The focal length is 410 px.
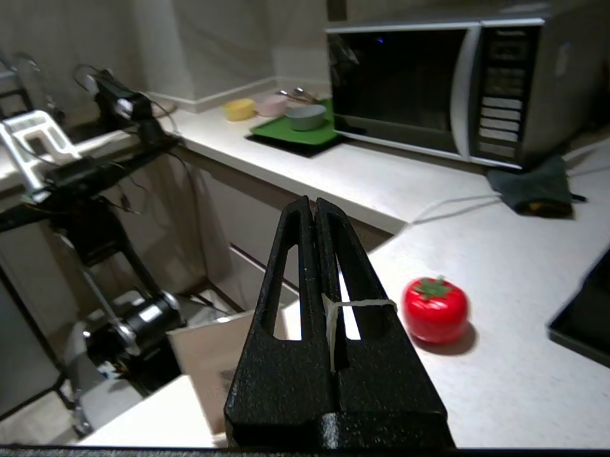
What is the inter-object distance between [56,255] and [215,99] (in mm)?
849

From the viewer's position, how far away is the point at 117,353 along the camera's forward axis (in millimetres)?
1295

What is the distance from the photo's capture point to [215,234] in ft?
5.027

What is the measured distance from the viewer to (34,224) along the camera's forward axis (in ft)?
4.617

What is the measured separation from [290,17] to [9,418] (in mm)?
1817

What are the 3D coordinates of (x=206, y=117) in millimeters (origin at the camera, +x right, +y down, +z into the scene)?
(-361, -409, 1497)

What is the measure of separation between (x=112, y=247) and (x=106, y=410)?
1.587ft

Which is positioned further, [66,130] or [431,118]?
[66,130]

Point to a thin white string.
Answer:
(352, 303)

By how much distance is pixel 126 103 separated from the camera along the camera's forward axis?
49.87 inches

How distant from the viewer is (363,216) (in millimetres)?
812

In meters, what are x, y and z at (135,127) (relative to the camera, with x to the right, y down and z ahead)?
(-0.555, -0.329, 1.313)

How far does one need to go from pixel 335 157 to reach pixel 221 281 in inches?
35.23

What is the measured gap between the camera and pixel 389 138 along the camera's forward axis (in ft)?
3.134

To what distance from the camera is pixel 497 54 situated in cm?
72.0

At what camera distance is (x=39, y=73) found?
1635 mm

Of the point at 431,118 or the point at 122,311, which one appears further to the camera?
the point at 122,311

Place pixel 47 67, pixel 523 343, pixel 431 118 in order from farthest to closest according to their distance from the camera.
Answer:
pixel 47 67
pixel 431 118
pixel 523 343
